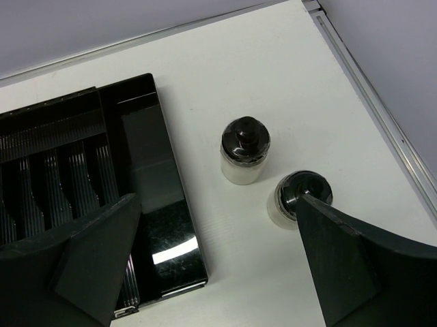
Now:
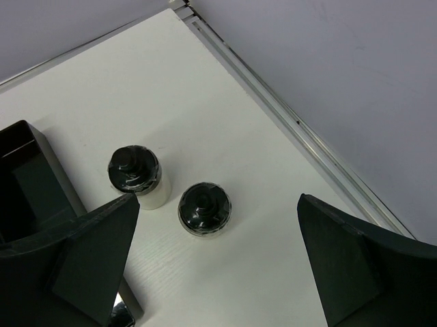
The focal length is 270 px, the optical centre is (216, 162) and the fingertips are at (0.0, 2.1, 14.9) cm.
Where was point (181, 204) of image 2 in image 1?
[285, 185]
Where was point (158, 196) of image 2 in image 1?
[251, 173]
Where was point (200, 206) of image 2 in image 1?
[309, 191]
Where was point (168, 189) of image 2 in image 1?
[261, 170]
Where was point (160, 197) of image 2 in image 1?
[253, 175]
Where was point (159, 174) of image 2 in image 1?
[268, 151]
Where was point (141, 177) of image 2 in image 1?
[253, 149]
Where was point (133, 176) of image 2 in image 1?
[245, 146]
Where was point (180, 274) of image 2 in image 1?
[251, 252]
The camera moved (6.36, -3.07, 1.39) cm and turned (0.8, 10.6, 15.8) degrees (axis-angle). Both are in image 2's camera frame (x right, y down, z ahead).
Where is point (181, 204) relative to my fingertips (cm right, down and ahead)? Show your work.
In image 1: (285, 185)
Lens distortion: small
Corrected for the turn = (285, 185) rotated by (-0.8, -10.6, -15.8) degrees = (238, 176)
Shift in x = 238 - 181 = 57 px
Pixels from centre = 238 - 216 = 22 px
Depth = (focal length · move right - pixels from centre · move ahead) / shift = (270 · 6.36 - 22 · 1.39) / 57 = (1717.2 - 30.58) / 57 = 1686.62 / 57 = 29.6 cm
Right of the camera = (x - centre x) · depth / focal length = (181 - 216) · 29.6 / 270 = -3.8 cm
Down from the camera = (y - centre y) · depth / focal length = (204 - 162) · 29.6 / 270 = 4.6 cm
Offset = (right, down, depth) - fingertips = (-3.8, 4.6, 29.6) - (0.0, 2.1, 14.9) = (-3.8, 2.5, 14.7) cm
Between the fingers? no
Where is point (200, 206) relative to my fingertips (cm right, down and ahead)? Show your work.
In image 1: (309, 191)
Lens distortion: small
Corrected for the turn = (309, 191) rotated by (-0.8, -10.6, -15.8) degrees = (261, 175)
Shift in x = 261 - 200 = 61 px
Pixels from centre = 261 - 216 = 45 px
Depth = (focal length · move right - pixels from centre · move ahead) / shift = (270 · 6.36 - 45 · 1.39) / 61 = (1717.2 - 62.55) / 61 = 1654.65 / 61 = 27.1 cm
Right of the camera = (x - centre x) · depth / focal length = (200 - 216) · 27.1 / 270 = -1.6 cm
Down from the camera = (y - centre y) · depth / focal length = (206 - 162) · 27.1 / 270 = 4.4 cm
Offset = (right, down, depth) - fingertips = (-1.6, 4.4, 27.1) - (0.0, 2.1, 14.9) = (-1.6, 2.3, 12.2) cm
Between the fingers? no
